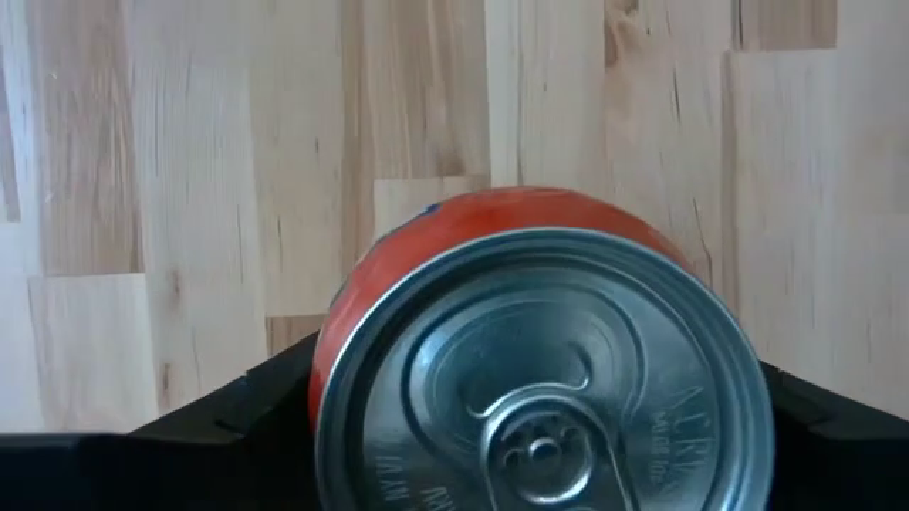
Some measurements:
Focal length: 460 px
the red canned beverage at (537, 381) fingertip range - 4.3 centimeters
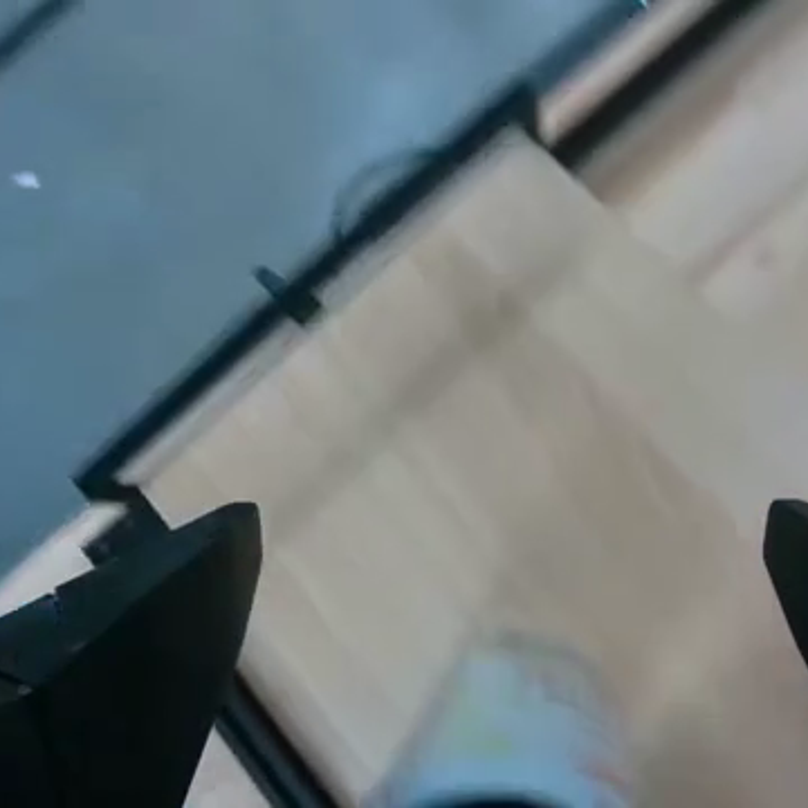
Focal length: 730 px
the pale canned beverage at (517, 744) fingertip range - 3.4 centimeters
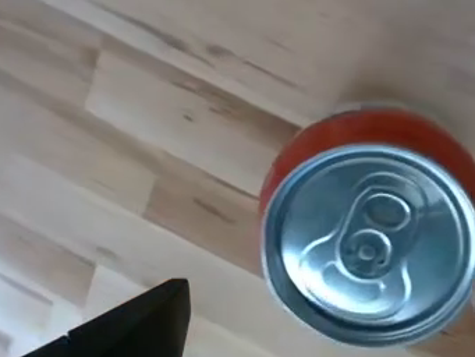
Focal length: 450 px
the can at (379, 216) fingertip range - 2.3 centimeters
